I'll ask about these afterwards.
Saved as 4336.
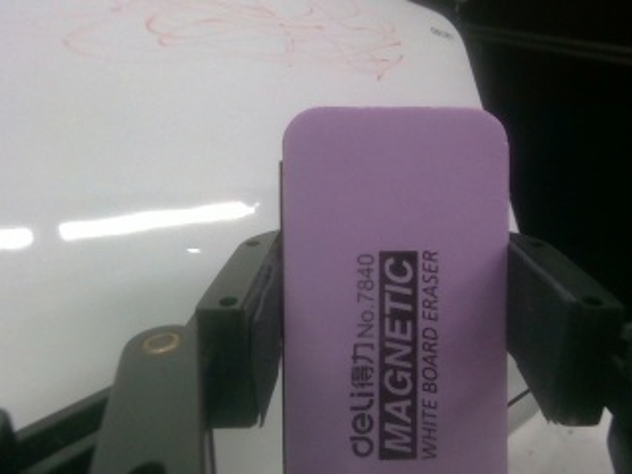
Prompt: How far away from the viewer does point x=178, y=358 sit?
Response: Somewhere near 0.065 meters.

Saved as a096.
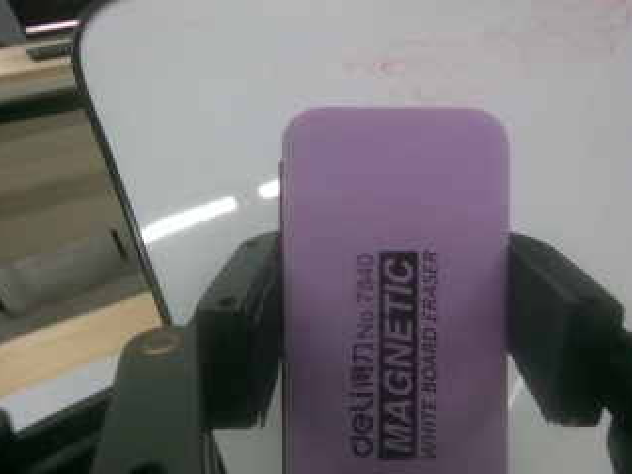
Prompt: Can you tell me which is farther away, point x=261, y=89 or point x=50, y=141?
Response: It's point x=50, y=141.

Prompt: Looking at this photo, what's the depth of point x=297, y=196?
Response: Around 0.091 meters.

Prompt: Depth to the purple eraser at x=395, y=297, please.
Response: The camera is 0.085 meters from the purple eraser at x=395, y=297.

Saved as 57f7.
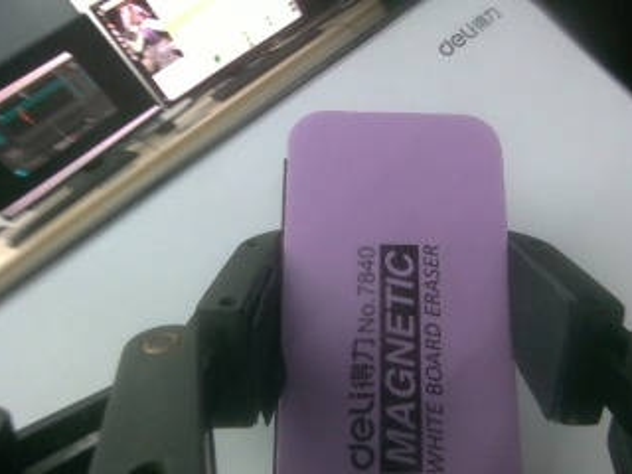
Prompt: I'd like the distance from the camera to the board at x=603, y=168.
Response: Depth: 0.136 meters.

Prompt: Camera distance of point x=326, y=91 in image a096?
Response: 0.198 meters or so.

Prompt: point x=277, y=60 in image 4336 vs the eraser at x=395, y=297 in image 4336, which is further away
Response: My answer is point x=277, y=60 in image 4336.

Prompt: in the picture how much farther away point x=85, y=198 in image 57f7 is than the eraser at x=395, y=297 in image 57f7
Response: Approximately 1.262 meters.

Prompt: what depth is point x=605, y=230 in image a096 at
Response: The depth is 0.217 meters.

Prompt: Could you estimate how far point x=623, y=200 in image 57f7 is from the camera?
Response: Estimated at 0.133 meters.

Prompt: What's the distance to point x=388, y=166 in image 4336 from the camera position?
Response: I'd estimate 0.089 meters.

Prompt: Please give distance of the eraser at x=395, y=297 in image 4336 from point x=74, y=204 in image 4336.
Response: I'd say 0.123 meters.

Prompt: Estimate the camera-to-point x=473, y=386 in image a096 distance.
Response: Estimated at 0.083 meters.

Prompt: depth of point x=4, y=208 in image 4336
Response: I'd estimate 0.143 meters.

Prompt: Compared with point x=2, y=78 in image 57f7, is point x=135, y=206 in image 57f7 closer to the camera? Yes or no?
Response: Yes.

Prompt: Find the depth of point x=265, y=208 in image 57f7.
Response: About 0.133 meters.

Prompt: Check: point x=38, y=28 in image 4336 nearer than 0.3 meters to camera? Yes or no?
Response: Yes.

